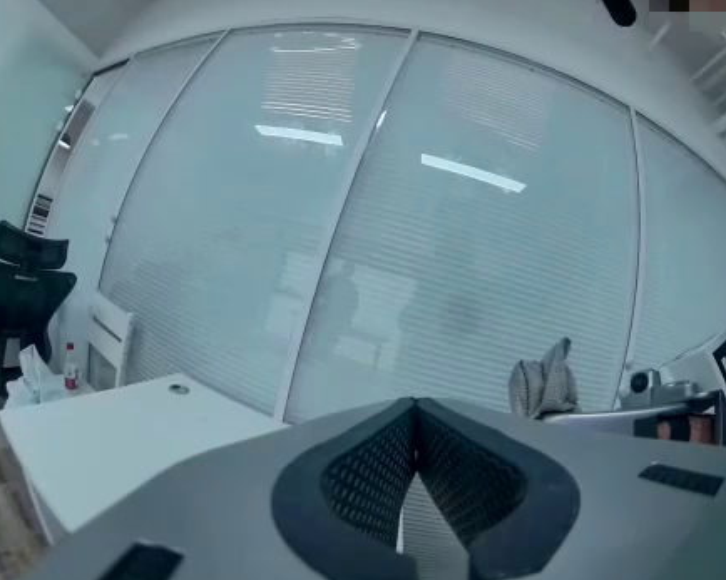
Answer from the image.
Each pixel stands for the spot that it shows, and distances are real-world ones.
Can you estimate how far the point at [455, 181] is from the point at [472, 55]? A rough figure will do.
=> 666 mm
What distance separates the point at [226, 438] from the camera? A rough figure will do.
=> 576 mm
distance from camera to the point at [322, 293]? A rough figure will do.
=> 760 mm
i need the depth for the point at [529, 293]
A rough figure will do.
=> 653 mm
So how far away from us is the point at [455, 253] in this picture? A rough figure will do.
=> 702 mm
